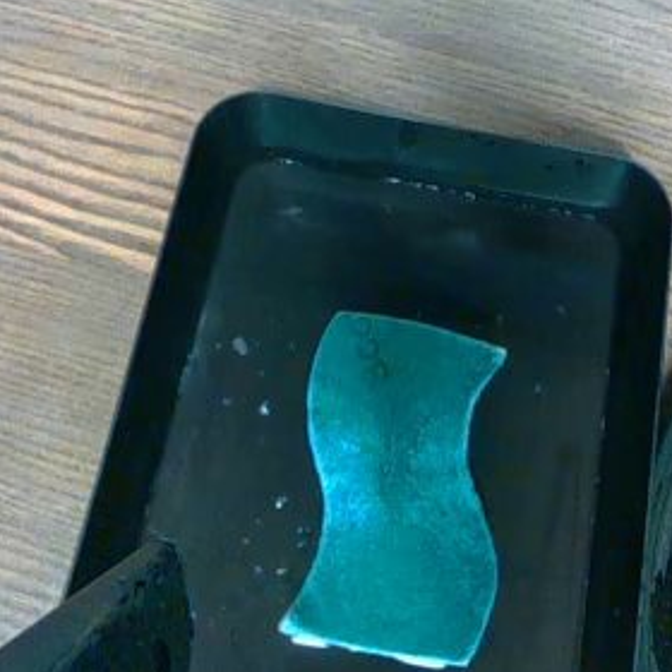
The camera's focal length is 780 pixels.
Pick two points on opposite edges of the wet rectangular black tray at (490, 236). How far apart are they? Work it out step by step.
Actual span: about 19.3 cm
Opposite edges: (121, 406), (649, 457)
Span in pixels = sqrt((649 - 121)^2 + (457 - 406)^2) = 530 px
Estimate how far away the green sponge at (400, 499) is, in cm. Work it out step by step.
Actual span: about 11.3 cm
Opposite edges: (382, 653), (422, 325)
Span in pixels = sqrt((422 - 382)^2 + (653 - 325)^2) = 330 px
Distance from the camera = focal length * actual span / span in pixels = 780 * 11.3 / 330 = 26.7 cm
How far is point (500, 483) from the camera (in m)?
0.30
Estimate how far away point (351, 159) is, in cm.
32.9
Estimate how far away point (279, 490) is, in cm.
29.7
